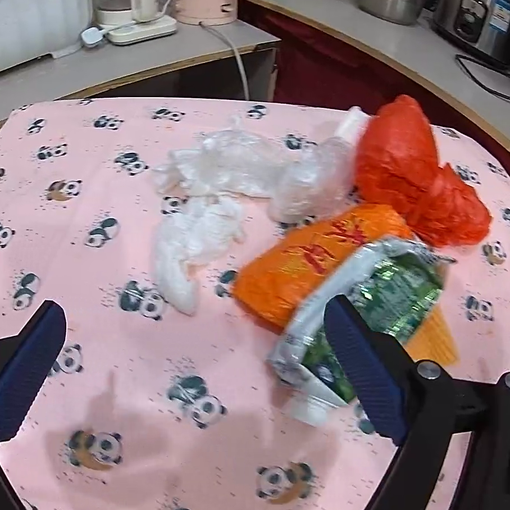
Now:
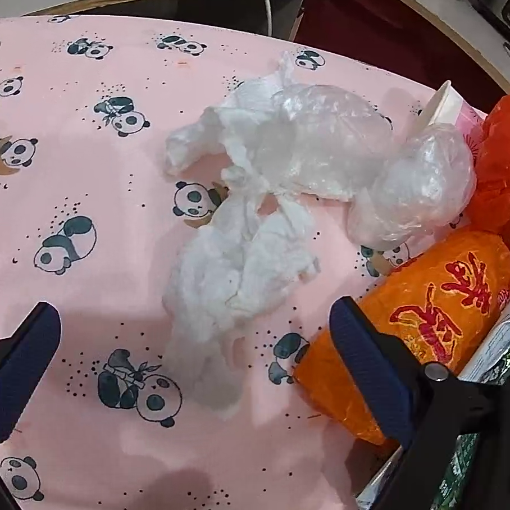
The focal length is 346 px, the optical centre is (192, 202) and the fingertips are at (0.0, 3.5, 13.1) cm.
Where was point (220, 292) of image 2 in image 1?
[180, 244]
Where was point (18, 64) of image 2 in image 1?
[62, 135]
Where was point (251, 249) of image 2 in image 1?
[198, 220]
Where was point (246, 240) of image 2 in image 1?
[197, 218]
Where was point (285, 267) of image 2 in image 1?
[219, 230]
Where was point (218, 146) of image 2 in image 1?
[178, 171]
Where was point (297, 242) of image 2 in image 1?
[228, 218]
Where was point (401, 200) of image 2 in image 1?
[288, 187]
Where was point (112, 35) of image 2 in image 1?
[122, 112]
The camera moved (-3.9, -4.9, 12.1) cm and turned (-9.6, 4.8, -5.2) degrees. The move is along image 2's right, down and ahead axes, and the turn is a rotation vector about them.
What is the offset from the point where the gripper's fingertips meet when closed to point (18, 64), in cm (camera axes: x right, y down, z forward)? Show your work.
Same point in image 1: (62, 135)
Lens distortion: too large to triangulate
Depth ≈ 22.2 cm
Right of the camera ≈ -13.1 cm
Down from the camera ≈ -10.4 cm
Offset = (right, down, depth) - fingertips = (-13.1, -10.4, 22.2) - (0.0, 3.5, 13.1) = (-13.1, -13.9, 9.1) cm
Would closing now pinch that exact spot? no
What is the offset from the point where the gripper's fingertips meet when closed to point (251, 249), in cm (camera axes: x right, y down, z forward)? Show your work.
Same point in image 1: (198, 220)
Lens distortion: small
Corrected for the turn = (198, 220) rotated by (9.6, -4.8, 5.2) degrees = (170, 161)
Parallax in y = 161 - 249 = -88 px
Pixels from centre = 161 - 202 = -41 px
Depth = (focal length × move down - pixels from centre × move ahead) / parallax = (346 × (-4.9) - (-41) × 12.1) / (-88) = (-1695.4 - (-496.1)) / (-88) = -1199.3 / (-88) = 13.6 cm
Right of the camera = (x - centre x) × depth / focal length = (251 - 192) × 13.6 / 346 = 2.3 cm
Down from the camera = (y - centre y) × depth / focal length = (249 - 202) × 13.6 / 346 = 1.8 cm
Offset = (right, down, depth) - fingertips = (2.3, 1.8, 13.6) - (0.0, 3.5, 13.1) = (2.3, -1.7, 0.5) cm
Would closing now pinch that exact spot? maybe
